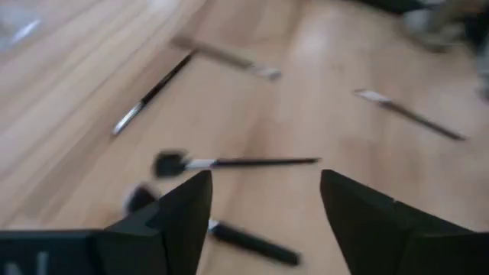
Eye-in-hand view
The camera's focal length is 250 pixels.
Relative to the gripper, is the makeup brush at (370, 95) on the left?
A. Yes
B. No
=> B
Forward gap along the approach axis between gripper tips and the makeup brush at (370, 95)?
A. 231 millimeters
B. 371 millimeters
=> A
